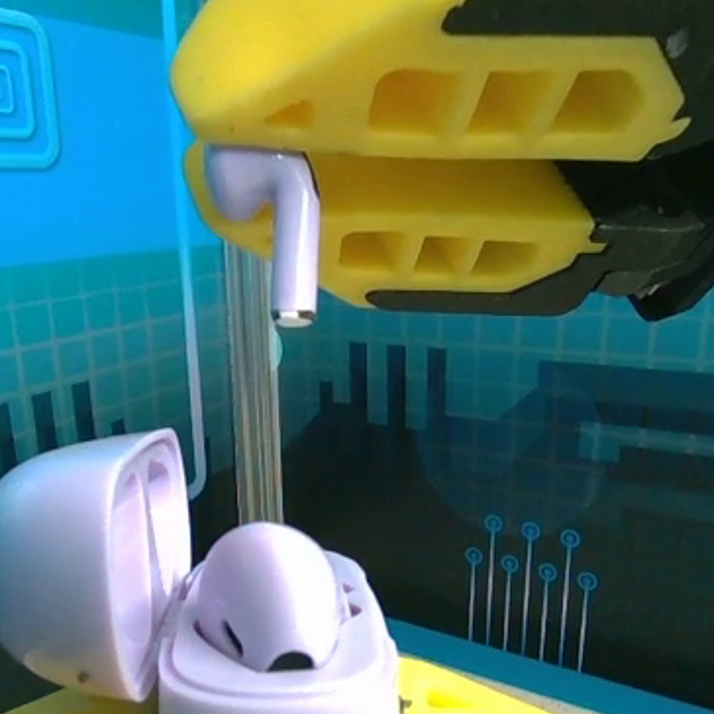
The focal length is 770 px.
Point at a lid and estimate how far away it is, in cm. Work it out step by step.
Location: (83, 532)
Endpoints: (83, 444), (83, 689)
Span in pixels = 689 - 444 = 245 px
Real span ~ 2.1 cm
Distance = focal length * real span / span in pixels = 770 * 2.1 / 245 = 6.6 cm
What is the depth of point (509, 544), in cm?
74.5
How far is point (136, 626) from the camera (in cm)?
6.4
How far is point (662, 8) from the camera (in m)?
0.082
